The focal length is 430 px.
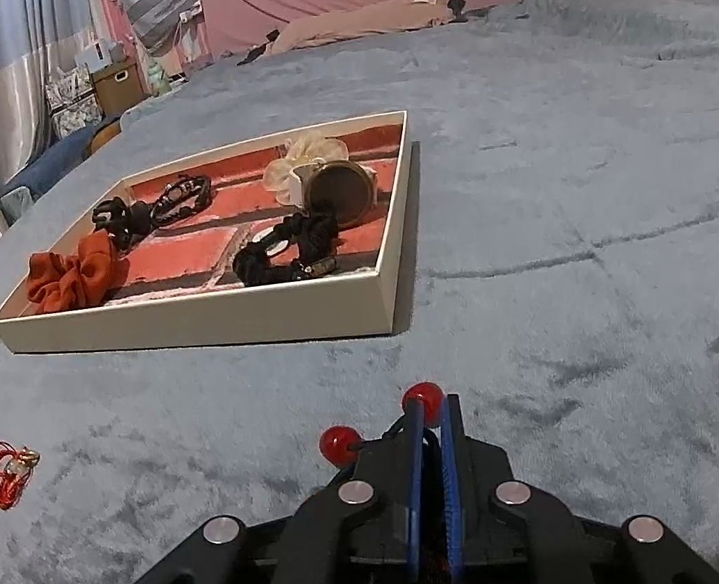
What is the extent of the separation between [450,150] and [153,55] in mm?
2153

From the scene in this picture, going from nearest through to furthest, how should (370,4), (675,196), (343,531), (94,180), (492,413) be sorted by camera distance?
1. (343,531)
2. (492,413)
3. (675,196)
4. (94,180)
5. (370,4)

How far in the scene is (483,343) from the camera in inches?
7.03

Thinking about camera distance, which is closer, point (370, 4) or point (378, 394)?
point (378, 394)

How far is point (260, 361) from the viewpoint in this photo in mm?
200

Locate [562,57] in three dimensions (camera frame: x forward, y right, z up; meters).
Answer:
(0.604, 0.334, 0.414)

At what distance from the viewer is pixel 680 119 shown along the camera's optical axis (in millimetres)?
312

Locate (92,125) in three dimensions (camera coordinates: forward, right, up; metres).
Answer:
(1.648, -1.302, 0.782)

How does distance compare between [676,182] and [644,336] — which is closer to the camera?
[644,336]

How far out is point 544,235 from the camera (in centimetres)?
22.7

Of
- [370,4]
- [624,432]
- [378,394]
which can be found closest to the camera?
[624,432]

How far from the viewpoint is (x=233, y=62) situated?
137.2cm

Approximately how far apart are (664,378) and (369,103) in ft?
1.57

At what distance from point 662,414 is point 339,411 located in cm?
12.7

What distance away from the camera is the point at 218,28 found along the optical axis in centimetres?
159.0

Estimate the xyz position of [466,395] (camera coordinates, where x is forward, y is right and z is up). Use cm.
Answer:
(16.1, 4.1, -4.0)

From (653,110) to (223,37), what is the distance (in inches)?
72.17

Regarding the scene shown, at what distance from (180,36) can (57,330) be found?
2.08m

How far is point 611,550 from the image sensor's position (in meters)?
0.05

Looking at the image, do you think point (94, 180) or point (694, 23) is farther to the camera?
point (94, 180)

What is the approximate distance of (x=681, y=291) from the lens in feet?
0.54

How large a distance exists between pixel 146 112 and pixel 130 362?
3.482ft

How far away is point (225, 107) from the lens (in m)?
0.74
